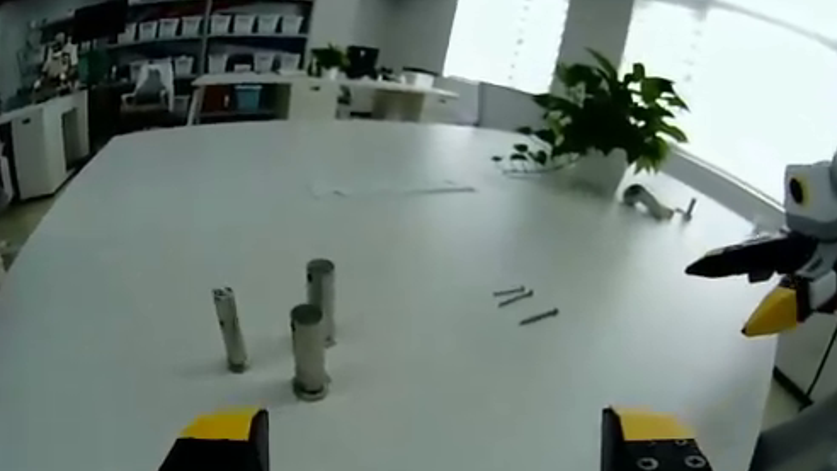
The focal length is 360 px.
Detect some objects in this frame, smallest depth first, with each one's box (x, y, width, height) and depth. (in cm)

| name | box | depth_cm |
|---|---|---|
| metal cylinder | [213, 287, 35, 85] | 18.8 |
| metal cylinder | [291, 304, 39, 97] | 20.5 |
| metal cylinder | [306, 258, 29, 89] | 22.7 |
| green potted plant | [493, 49, 194, 147] | 76.6 |
| white desk | [187, 73, 271, 51] | 256.5 |
| green potted plant | [311, 43, 36, 37] | 288.5 |
| white storage bin | [158, 19, 22, 20] | 320.5 |
| white storage bin | [209, 14, 22, 22] | 353.8 |
| white storage bin | [233, 14, 22, 22] | 371.6 |
| white storage bin | [255, 14, 26, 20] | 387.1 |
| white storage bin | [281, 15, 22, 21] | 404.1 |

